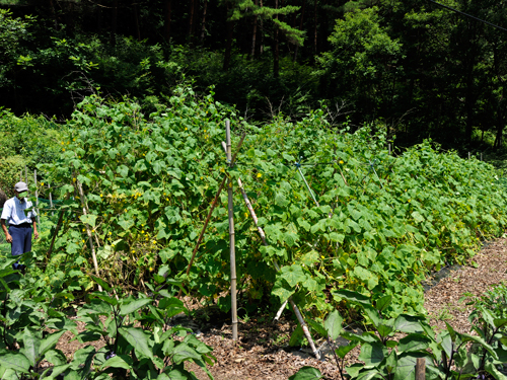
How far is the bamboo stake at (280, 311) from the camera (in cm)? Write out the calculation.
Edge pixels: (286, 299), (274, 321)
Actual size: about 19.2 cm
Apparent size = sqrt((286 - 274)^2 + (321 - 299)^2) = 25 px
Focal length: about 420 px
Depth = focal length * actual size / apparent size = 420 * 19.2 / 25 = 322.6 cm
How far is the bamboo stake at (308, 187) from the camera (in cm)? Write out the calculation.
Edge pixels: (296, 162), (318, 206)
Actual size: about 43.1 cm
Apparent size = sqrt((318 - 296)^2 + (206 - 162)^2) = 49 px
Depth = focal length * actual size / apparent size = 420 * 43.1 / 49 = 369.4 cm
